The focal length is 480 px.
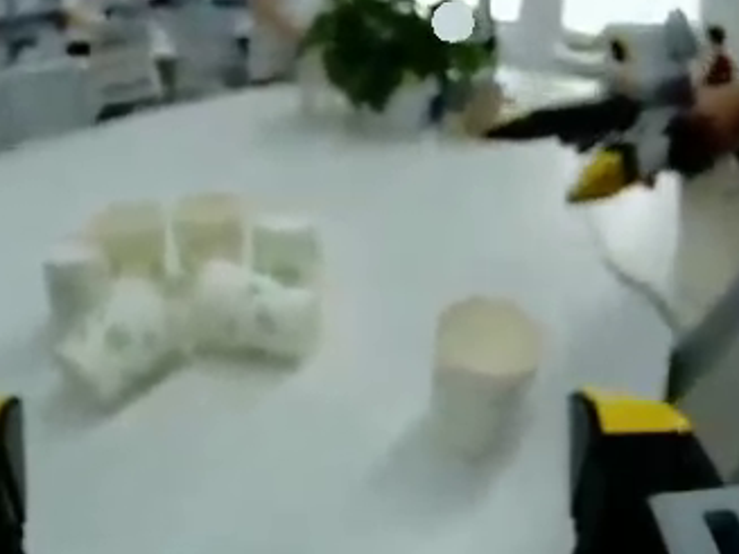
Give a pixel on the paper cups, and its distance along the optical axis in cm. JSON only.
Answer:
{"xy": [186, 295], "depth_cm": 34.0}

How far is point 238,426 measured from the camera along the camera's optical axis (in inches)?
12.29

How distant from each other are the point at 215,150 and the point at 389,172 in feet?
1.087

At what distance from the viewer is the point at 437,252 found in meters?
0.531

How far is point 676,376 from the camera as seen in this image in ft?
1.225

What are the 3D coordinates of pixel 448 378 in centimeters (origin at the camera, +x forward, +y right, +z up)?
(26.7, 4.5, -5.8)

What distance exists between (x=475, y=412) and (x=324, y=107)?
855mm

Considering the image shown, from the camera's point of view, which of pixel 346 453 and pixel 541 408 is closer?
pixel 346 453

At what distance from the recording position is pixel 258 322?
0.343m

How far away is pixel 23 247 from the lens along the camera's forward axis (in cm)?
48.4

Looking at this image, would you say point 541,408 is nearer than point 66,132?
Yes

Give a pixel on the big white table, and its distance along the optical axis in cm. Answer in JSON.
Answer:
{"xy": [279, 548], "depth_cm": 23.7}

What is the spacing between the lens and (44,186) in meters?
0.657

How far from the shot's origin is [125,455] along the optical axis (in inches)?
10.81

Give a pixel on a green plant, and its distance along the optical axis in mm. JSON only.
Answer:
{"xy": [396, 46], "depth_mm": 792}

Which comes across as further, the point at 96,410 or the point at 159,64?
the point at 159,64

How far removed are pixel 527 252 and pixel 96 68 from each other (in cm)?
278.8

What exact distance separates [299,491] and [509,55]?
5368 millimetres

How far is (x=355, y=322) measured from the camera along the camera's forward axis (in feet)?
1.387

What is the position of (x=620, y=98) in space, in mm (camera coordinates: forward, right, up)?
(352, 221, 138)
